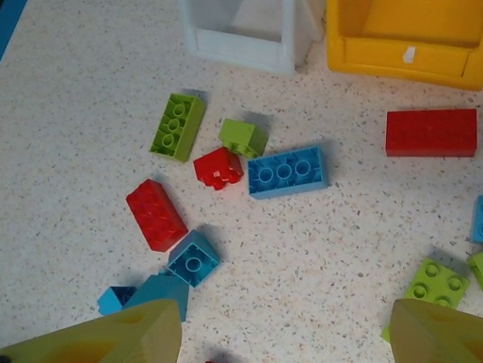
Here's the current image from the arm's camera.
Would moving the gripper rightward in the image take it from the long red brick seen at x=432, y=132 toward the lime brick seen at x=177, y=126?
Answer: no
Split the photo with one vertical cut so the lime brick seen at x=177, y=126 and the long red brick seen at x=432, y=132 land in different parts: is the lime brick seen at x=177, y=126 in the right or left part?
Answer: left
